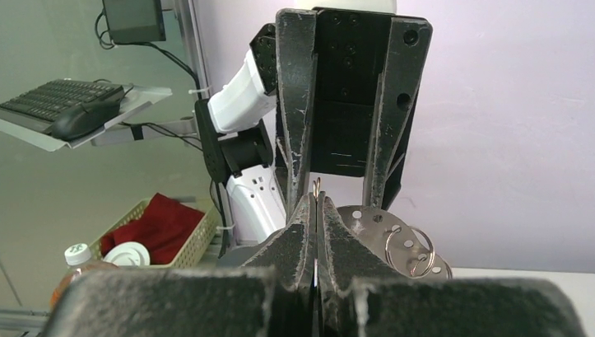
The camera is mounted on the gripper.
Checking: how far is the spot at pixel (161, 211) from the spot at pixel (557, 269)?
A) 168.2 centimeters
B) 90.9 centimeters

B

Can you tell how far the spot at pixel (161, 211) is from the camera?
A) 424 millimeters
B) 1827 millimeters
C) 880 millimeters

C

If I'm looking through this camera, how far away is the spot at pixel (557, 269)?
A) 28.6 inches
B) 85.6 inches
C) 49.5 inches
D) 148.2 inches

A

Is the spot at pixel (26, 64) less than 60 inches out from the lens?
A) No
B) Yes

B

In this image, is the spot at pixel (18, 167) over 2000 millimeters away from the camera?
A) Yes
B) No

B

